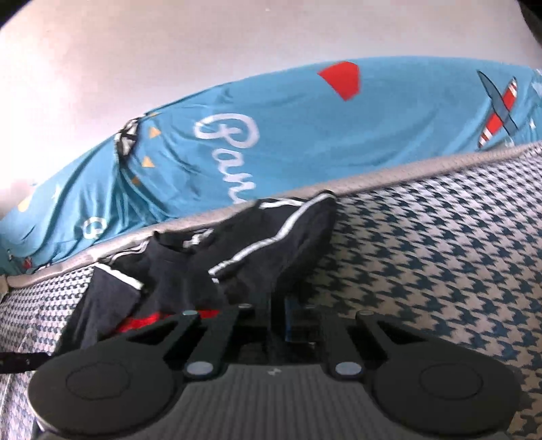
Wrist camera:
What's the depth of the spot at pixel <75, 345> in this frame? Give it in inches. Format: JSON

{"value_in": 8.1}

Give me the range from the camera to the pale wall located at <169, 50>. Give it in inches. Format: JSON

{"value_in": 12.1}

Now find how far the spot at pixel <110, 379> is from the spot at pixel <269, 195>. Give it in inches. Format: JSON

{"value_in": 12.0}

